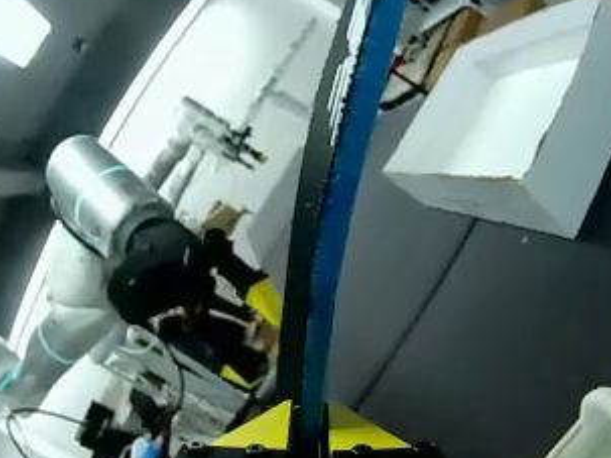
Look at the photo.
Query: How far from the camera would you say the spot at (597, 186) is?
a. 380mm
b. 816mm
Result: a
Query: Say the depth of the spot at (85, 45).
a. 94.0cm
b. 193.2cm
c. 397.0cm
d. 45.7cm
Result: c
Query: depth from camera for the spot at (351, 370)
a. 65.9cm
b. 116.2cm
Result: a
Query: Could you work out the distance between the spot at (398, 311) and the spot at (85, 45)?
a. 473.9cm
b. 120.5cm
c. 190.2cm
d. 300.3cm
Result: a
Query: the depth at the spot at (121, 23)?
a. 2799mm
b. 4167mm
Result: b
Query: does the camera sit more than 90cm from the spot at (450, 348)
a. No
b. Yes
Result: a
